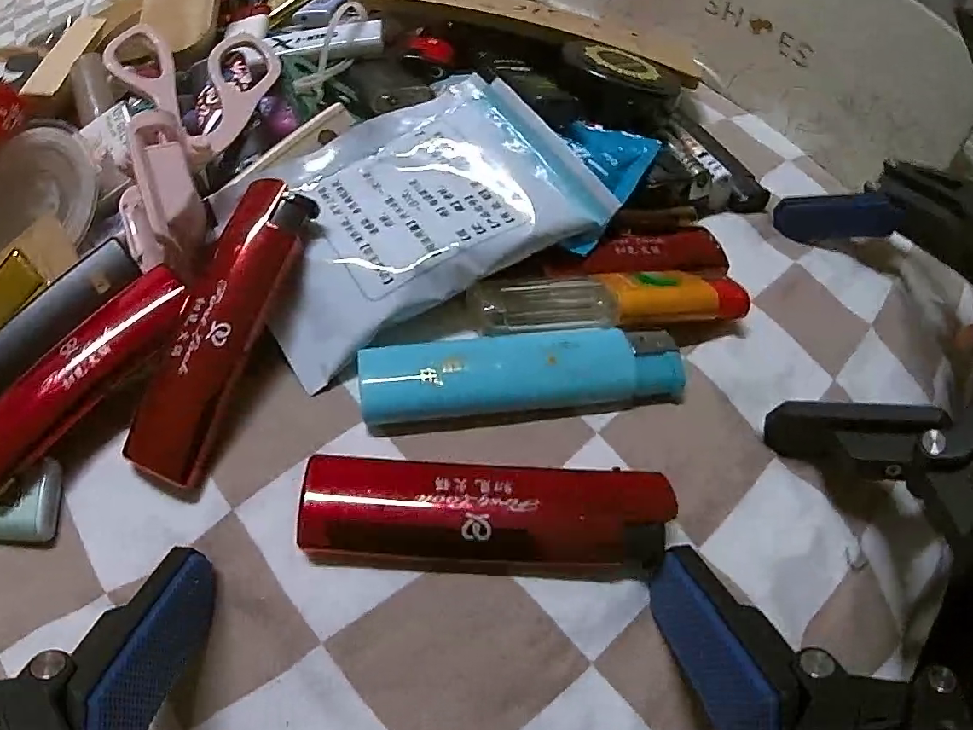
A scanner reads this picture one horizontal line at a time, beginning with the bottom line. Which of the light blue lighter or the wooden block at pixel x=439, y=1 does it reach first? the light blue lighter
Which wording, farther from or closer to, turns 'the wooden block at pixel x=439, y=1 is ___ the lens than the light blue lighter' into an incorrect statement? closer to
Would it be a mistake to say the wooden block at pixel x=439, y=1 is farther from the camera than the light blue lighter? no
